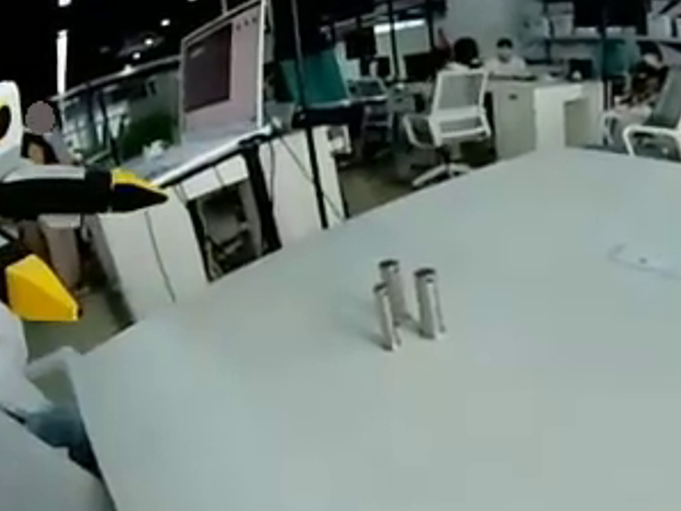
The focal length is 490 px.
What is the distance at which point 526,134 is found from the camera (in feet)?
11.144

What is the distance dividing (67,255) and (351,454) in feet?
12.177

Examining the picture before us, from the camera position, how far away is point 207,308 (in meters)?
0.625

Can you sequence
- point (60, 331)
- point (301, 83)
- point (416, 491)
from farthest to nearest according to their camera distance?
point (60, 331) > point (301, 83) > point (416, 491)

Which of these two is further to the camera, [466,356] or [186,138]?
[186,138]

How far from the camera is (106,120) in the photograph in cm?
479.4

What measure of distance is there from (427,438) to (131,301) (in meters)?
1.936

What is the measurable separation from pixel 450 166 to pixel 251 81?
3.170 meters

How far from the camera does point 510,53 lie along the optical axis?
16.314 feet

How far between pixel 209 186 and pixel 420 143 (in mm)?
2033

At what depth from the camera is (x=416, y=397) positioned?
37.0 cm

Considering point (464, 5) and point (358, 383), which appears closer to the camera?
point (358, 383)

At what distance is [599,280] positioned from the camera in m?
0.480

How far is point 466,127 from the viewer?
347.1 centimetres

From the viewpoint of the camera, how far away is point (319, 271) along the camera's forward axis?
25.58 inches

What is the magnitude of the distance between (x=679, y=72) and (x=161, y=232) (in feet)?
8.462

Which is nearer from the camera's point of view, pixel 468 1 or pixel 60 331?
pixel 60 331

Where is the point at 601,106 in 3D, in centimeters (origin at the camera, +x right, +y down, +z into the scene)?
(211.7, -135.4, 357.8)

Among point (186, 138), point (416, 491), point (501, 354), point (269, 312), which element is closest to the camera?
point (416, 491)

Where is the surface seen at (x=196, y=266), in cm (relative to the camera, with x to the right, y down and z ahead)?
(-64.5, 3.3, 209.7)

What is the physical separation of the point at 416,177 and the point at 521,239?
3.519m

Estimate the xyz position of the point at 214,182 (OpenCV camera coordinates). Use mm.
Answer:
(-566, -331, 2097)

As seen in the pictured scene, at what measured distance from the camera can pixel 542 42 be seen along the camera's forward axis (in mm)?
5276
